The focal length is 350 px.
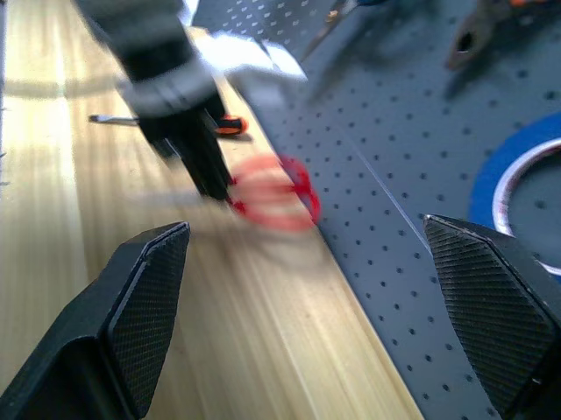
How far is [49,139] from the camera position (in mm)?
333

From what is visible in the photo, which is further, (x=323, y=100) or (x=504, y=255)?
(x=323, y=100)

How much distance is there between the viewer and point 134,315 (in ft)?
0.218

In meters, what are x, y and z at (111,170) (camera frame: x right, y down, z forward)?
(-0.162, -0.039, 0.340)

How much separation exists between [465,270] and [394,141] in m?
0.247

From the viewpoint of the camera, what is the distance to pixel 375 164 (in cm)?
33.0

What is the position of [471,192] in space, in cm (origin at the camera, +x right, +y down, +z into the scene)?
(14.6, -1.3, 25.6)

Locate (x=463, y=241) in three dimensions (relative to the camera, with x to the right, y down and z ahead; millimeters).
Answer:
(45, 8, 83)

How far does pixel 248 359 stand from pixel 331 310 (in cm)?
10.0

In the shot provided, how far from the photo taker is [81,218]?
0.292 meters

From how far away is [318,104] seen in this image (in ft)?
1.274

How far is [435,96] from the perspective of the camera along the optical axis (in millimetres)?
276

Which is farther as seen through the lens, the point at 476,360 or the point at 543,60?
the point at 543,60

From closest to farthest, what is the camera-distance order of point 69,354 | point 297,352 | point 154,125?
point 69,354, point 154,125, point 297,352

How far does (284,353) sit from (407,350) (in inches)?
4.89

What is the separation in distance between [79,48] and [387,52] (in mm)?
395

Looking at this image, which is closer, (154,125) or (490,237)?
(490,237)

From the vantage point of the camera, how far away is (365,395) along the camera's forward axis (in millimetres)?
288

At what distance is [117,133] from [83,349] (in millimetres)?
364

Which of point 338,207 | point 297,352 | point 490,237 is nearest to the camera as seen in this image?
point 490,237

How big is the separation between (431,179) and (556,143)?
88 millimetres

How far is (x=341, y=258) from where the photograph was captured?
1.250 feet

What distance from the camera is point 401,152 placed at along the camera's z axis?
305 millimetres
